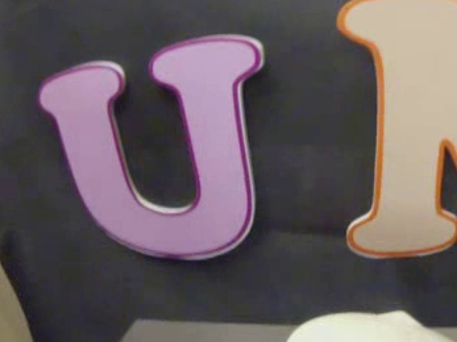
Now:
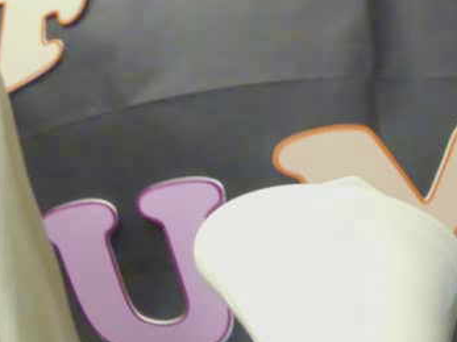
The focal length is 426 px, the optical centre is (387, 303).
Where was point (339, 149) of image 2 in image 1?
[431, 19]
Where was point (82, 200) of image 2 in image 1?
[86, 64]
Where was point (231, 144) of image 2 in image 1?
[283, 2]
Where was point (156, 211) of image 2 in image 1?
[171, 75]
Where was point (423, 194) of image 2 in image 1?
out of view
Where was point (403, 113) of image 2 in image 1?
out of view
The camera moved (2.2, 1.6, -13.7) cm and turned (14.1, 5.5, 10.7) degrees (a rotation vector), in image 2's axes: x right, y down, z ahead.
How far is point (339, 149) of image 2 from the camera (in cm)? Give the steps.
In image 1: (431, 19)
Lens distortion: too large to triangulate
Estimated depth: about 48.5 cm
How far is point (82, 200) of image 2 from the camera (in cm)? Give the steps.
In image 1: (86, 64)
Lens distortion: too large to triangulate
Estimated depth: about 44.4 cm
